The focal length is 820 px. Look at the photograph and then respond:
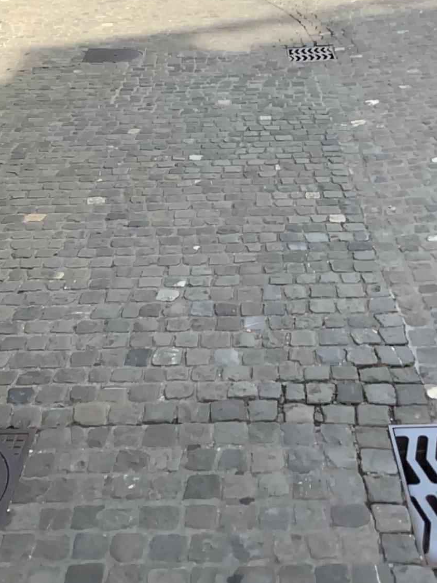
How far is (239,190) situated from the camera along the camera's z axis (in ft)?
13.1

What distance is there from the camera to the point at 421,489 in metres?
2.25

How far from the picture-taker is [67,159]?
444cm

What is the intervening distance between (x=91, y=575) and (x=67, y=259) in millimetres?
1653

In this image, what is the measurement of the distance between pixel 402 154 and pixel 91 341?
7.17 feet

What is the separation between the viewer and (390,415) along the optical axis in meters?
2.51

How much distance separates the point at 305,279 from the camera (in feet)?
10.5

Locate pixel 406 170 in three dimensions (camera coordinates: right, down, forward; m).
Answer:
(0.95, -0.61, 4.11)

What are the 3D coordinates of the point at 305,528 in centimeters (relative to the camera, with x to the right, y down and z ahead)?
(22, 58, 211)

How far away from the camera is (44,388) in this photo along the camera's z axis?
268cm

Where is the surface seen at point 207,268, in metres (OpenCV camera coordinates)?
(-0.04, -0.10, 3.31)

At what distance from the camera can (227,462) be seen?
2344 millimetres

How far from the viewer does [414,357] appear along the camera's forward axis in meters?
2.74

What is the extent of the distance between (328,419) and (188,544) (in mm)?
616

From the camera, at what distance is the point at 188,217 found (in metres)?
3.75
